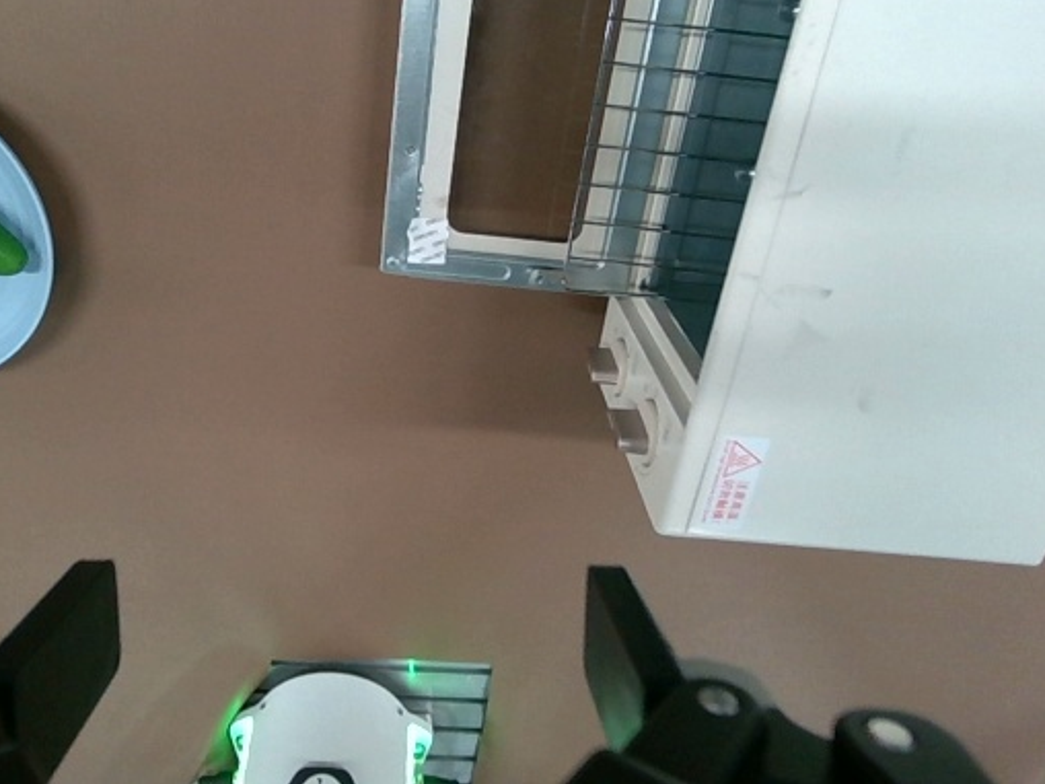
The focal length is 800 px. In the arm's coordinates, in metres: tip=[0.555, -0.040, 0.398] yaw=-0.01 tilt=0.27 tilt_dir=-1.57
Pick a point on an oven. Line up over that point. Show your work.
Oven: pixel (902, 210)
Spot straight below the gripper: (398, 152)
Offset right in the image ≈ 0.214 m
Offset up in the image ≈ 0.010 m (measured parallel to the ground, though from here the point appears below the landing spot)
Image right, in the arm's axes = (cos(yaw), sin(yaw)) = (cos(-0.01), sin(-0.01)) = (1.000, -0.010)
Image up, in the arm's axes = (-sin(yaw), cos(yaw)) = (0.010, 1.000)
Move = offset right × image right + offset up × image up = 0.214 × (1.000, -0.010) + 0.010 × (0.010, 1.000) = (0.214, 0.008) m
New position = tip + move = (0.555, -0.040) + (0.214, 0.008) = (0.769, -0.032) m
Distance to move = √(0.214² + 0.008²) = 0.214 m
Lined up already (within 0.02 m)? 0.214 ≥ 0.02, so no
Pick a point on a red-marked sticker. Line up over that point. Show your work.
Red-marked sticker: pixel (735, 480)
Spot straight below the gripper: (398, 152)
Offset right in the image ≈ 0.163 m
Offset up in the image ≈ -0.126 m
Image right, in the arm's axes = (cos(yaw), sin(yaw)) = (cos(-0.01), sin(-0.01)) = (1.000, -0.010)
Image up, in the arm's axes = (-sin(yaw), cos(yaw)) = (0.010, 1.000)
Move = offset right × image right + offset up × image up = 0.163 × (1.000, -0.010) + (-0.126) × (0.010, 1.000) = (0.162, -0.128) m
New position = tip + move = (0.555, -0.040) + (0.162, -0.128) = (0.717, -0.168) m
Distance to move = √(0.162² + (-0.128)²) = 0.206 m
Lined up already (within 0.02 m)? 0.206 ≥ 0.02, so no
